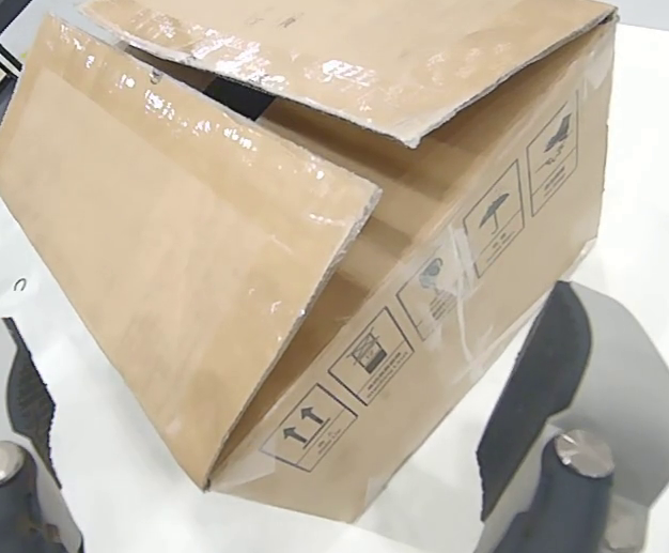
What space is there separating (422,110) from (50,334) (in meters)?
0.45

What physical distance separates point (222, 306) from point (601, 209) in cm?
24.2

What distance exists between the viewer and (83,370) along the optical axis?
0.44m

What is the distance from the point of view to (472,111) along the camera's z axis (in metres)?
0.21

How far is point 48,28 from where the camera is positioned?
0.30 m

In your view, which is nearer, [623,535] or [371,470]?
[623,535]

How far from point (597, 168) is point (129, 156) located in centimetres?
23.6

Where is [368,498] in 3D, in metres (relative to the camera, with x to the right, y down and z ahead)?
(0.018, 0.132, 0.301)

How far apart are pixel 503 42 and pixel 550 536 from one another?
18.7 centimetres

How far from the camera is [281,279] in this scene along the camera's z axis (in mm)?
166

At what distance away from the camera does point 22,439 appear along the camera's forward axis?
0.265 feet

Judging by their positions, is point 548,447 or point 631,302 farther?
point 631,302

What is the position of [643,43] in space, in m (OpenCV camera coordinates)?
(0.227, -0.169, 0.376)

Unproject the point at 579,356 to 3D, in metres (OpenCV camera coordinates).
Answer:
(0.038, 0.013, 0.082)

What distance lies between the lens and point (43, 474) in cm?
7.8

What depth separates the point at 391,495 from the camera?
12.26 inches

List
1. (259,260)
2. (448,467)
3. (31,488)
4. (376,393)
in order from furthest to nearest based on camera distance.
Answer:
(448,467), (376,393), (259,260), (31,488)

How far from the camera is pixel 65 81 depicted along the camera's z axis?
10.96 inches

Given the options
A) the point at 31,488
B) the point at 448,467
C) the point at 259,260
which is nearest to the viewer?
the point at 31,488

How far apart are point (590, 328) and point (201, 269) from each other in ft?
0.46

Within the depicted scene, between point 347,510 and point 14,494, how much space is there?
24.3cm

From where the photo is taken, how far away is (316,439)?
0.706 feet

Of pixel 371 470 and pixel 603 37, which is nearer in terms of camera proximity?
pixel 603 37
